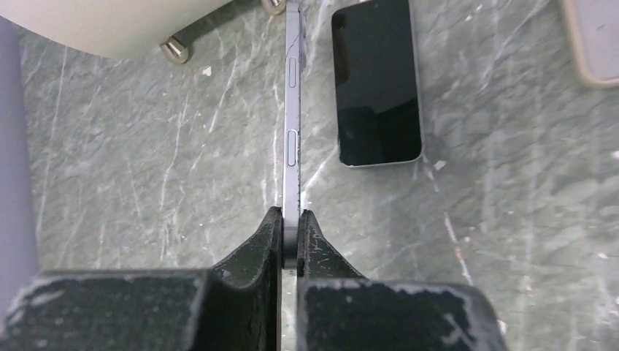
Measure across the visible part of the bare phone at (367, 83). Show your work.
Real size ≈ 6.9 cm
Edges: (335, 85), (417, 80)
Apparent size = √((417 − 335)² + (85 − 80)²) = 82 px
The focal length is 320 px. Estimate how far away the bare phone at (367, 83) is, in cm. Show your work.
Depth = focal length × real size / apparent size = 320 × 6.9 / 82 = 26.9 cm
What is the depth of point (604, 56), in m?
0.215
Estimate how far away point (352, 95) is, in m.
0.273
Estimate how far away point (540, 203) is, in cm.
22.3
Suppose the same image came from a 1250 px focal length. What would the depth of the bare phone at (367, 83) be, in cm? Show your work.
Depth = focal length × real size / apparent size = 1250 × 6.9 / 82 = 105.2 cm
